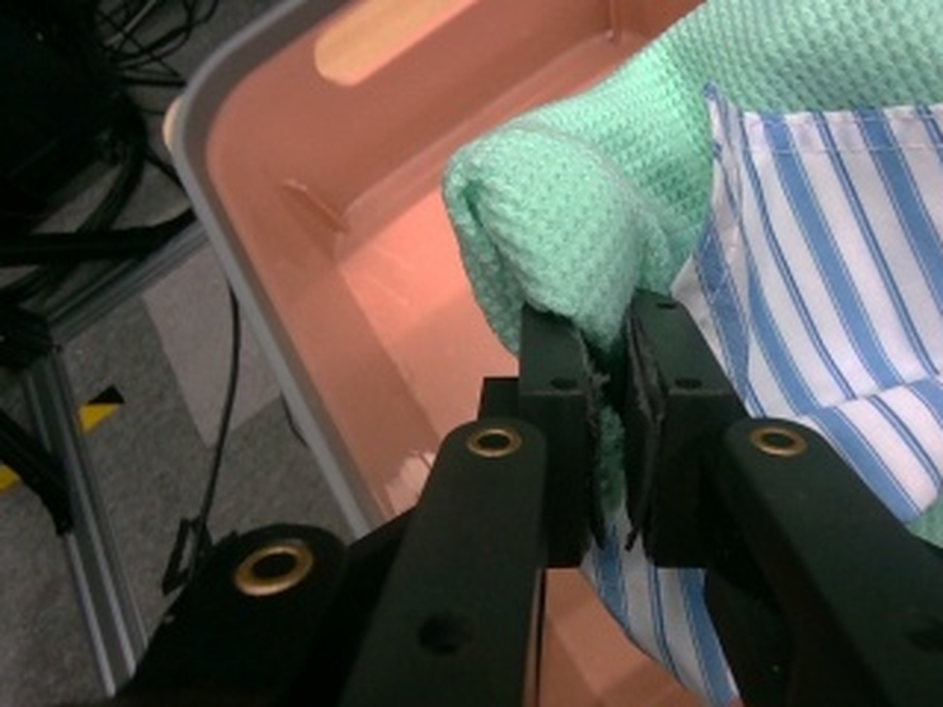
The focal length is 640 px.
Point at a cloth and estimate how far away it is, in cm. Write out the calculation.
Pixel: (923, 287)
Opposite edges: (922, 511), (929, 107)
Size in the image = sqrt((929 - 922)**2 + (511 - 107)**2) = 404 px
Actual size ~ 6.5 cm
Depth = focal length * actual size / size in the image = 640 * 6.5 / 404 = 10.3 cm
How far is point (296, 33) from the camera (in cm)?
22.6
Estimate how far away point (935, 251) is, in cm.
10.8
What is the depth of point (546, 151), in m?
0.102
